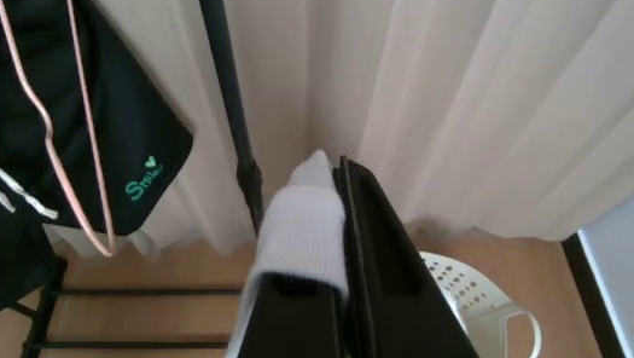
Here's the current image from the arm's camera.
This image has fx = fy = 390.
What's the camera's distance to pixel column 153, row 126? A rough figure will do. 0.66 m
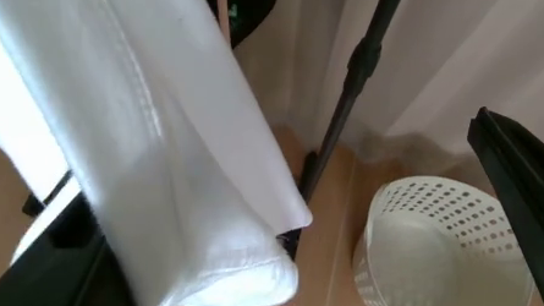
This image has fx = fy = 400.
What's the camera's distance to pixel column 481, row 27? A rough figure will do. 0.68 m
